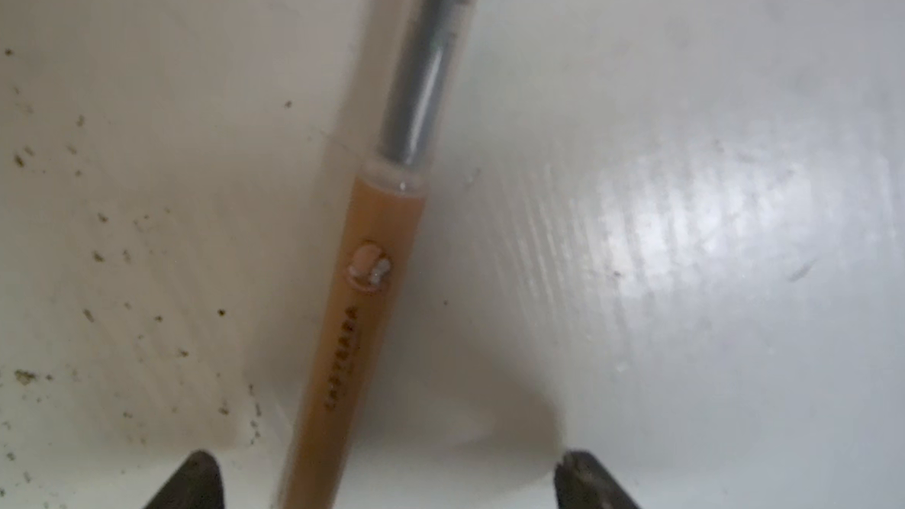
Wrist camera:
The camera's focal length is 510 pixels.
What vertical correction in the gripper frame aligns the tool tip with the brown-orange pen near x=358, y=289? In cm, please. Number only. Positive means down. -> -3
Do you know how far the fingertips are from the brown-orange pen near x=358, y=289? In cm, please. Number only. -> 4
